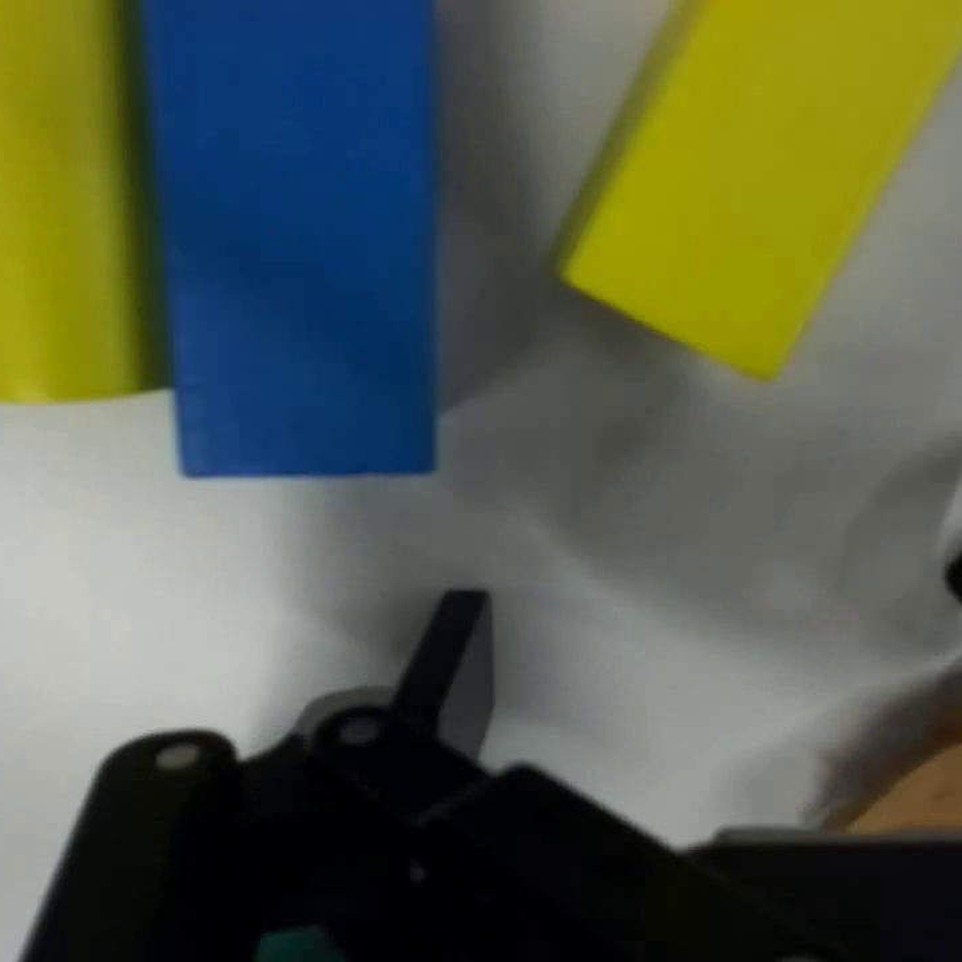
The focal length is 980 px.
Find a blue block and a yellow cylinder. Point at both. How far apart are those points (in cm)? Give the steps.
Blue block: at (289, 84), depth ≈ 10.2 cm
Yellow cylinder: at (22, 108), depth ≈ 10.2 cm
Gap across the image ≈ 2.8 cm
Depth gap = 10.2 − 10.2 = 0.0 cm
Straight-line distance = √(gap across the image² + depth gap²) = √(2.8² + 0.0²) = 2.8 cm
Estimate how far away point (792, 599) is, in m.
0.161
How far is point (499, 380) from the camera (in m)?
0.145
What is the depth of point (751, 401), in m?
0.150
